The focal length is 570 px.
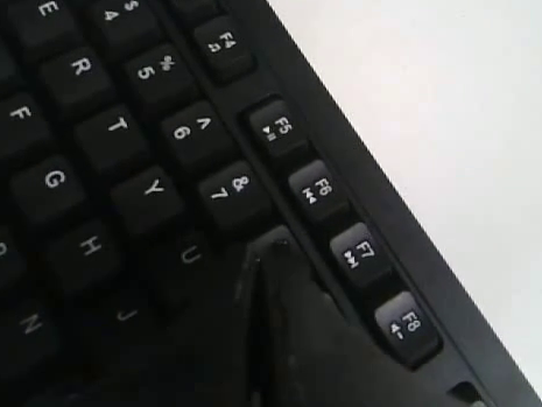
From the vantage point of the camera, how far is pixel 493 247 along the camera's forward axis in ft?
0.572

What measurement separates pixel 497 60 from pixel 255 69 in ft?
0.288

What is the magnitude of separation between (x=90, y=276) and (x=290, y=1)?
0.347 feet

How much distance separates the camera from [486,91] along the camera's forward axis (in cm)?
18.7

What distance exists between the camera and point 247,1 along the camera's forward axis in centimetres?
15.7

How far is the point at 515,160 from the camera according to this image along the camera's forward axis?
18.3 centimetres

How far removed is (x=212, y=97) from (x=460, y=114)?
82 millimetres

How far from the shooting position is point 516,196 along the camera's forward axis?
0.592ft

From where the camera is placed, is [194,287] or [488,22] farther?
[488,22]

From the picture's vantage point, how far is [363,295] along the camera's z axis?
13.9cm

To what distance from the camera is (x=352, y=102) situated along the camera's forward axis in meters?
0.175

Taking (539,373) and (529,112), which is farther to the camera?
(529,112)

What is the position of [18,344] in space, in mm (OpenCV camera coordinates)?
(-55, 30, 127)

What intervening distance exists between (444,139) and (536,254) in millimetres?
43

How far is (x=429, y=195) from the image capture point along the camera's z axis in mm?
173

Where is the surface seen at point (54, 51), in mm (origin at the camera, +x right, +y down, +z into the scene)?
(-56, -39, 145)

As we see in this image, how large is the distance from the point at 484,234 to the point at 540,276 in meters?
0.020

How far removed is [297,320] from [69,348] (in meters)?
0.066

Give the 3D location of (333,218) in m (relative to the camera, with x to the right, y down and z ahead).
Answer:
(0.016, 0.004, 0.143)

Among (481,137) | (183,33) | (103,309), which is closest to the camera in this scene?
(103,309)

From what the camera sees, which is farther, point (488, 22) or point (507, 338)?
point (488, 22)

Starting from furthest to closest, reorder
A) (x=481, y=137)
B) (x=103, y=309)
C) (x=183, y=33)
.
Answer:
(x=481, y=137) > (x=183, y=33) > (x=103, y=309)

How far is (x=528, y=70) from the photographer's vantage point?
0.630 feet
